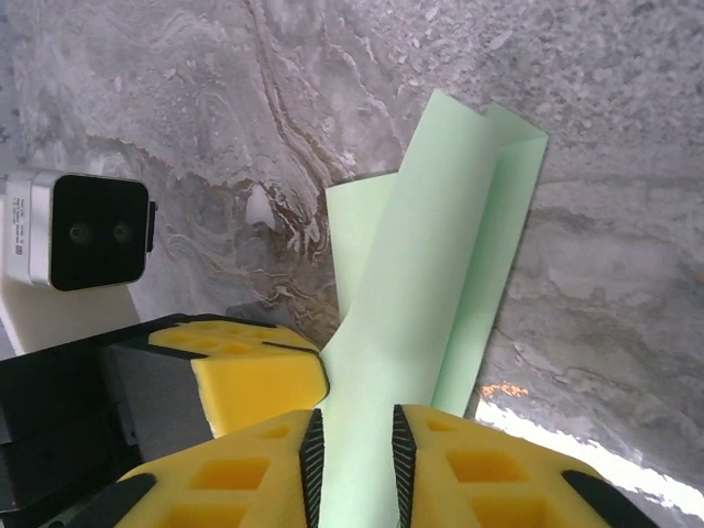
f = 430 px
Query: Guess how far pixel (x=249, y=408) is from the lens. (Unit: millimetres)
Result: 130
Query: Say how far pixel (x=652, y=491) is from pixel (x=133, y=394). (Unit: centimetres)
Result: 14.5
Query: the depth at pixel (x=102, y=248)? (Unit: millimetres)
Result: 162
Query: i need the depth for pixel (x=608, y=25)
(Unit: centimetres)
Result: 8.7
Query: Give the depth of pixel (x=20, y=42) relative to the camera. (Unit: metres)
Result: 0.475
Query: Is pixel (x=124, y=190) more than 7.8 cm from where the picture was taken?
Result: Yes.
